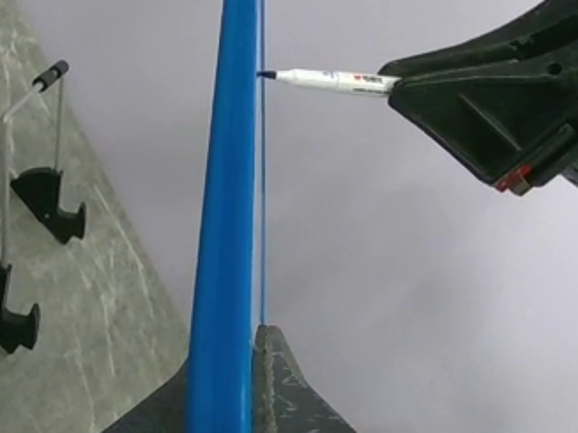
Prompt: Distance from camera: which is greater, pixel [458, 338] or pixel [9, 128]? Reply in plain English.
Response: Of pixel [458, 338] and pixel [9, 128], the more remote from the camera is pixel [458, 338].

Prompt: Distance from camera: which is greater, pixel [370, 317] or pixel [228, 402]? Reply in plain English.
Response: Of pixel [370, 317] and pixel [228, 402], the more remote from the camera is pixel [370, 317].

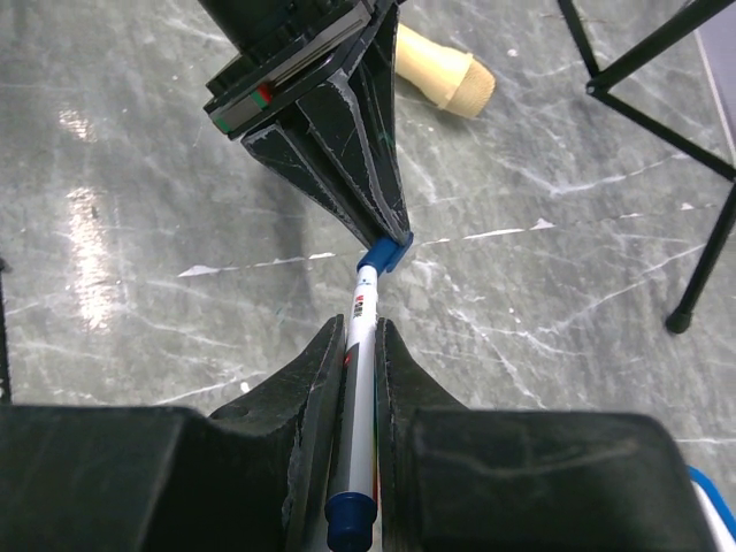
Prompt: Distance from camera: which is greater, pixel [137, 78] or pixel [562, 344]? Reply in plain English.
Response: Of pixel [137, 78] and pixel [562, 344], the more remote from the camera is pixel [562, 344].

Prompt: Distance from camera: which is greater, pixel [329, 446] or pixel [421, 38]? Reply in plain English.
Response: Of pixel [329, 446] and pixel [421, 38], the more remote from the camera is pixel [421, 38].

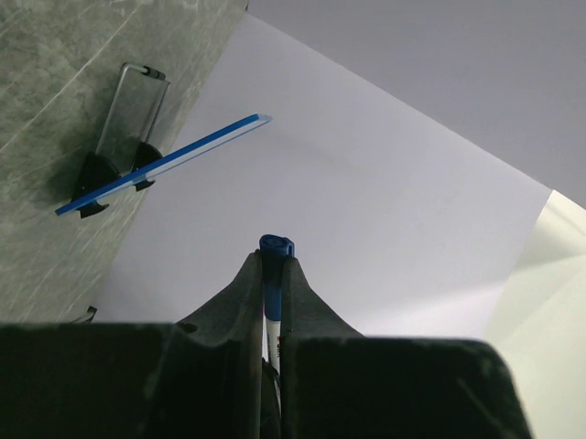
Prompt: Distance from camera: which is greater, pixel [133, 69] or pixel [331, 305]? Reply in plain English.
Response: Of pixel [133, 69] and pixel [331, 305], the more remote from the camera is pixel [331, 305].

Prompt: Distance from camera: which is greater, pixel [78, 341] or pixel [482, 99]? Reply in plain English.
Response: Of pixel [78, 341] and pixel [482, 99], the more remote from the camera is pixel [482, 99].

